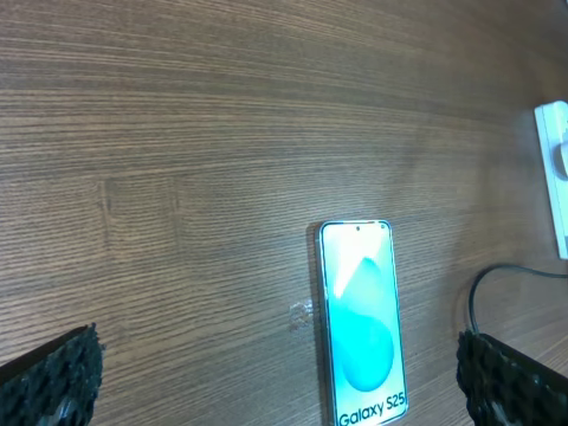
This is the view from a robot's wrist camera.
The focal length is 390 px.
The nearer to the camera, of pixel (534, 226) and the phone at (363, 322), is the phone at (363, 322).
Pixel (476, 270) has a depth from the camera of 0.372 metres.
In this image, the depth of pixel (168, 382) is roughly 0.201 metres.
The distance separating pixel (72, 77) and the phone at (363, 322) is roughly 0.232 metres.
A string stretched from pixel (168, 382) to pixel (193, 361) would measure 0.016 metres.
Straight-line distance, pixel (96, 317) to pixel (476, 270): 0.335 metres.
